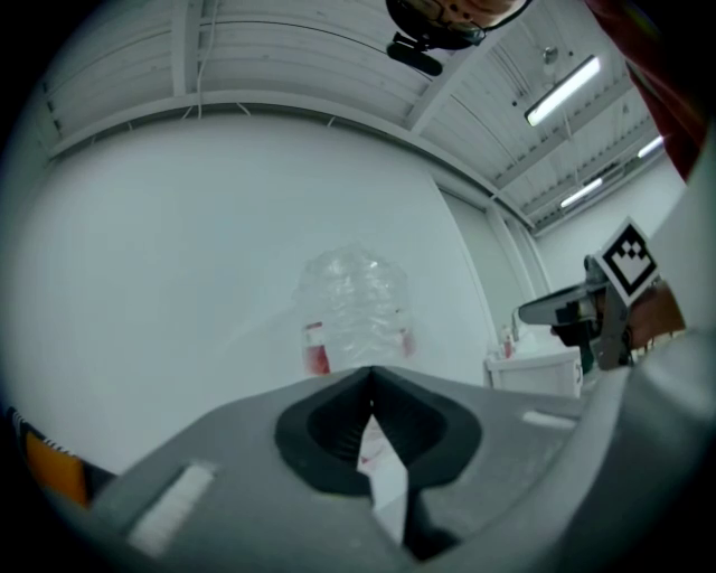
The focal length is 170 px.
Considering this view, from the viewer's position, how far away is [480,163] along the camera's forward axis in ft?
6.40

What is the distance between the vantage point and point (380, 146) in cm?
137.3

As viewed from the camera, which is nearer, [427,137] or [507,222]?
[427,137]

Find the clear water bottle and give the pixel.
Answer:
(355, 306)

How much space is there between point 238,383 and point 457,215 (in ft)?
7.63

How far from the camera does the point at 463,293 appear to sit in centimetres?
104.3

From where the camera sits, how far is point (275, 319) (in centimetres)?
53.4

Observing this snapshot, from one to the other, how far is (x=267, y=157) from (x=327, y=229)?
0.63 meters

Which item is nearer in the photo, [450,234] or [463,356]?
[463,356]

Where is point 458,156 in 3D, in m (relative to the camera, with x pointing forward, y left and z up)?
(1.826, -1.282, 1.768)

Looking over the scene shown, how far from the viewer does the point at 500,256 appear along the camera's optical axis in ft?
6.79

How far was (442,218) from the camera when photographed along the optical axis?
4.246 feet

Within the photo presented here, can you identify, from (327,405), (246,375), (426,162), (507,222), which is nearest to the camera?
(327,405)

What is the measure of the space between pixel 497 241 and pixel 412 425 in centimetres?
317.3

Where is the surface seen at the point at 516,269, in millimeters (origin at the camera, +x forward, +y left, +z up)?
(2188, -2446, 233)

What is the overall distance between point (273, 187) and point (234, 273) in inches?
18.95

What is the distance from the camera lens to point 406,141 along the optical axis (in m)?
1.55

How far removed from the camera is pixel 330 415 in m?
0.07
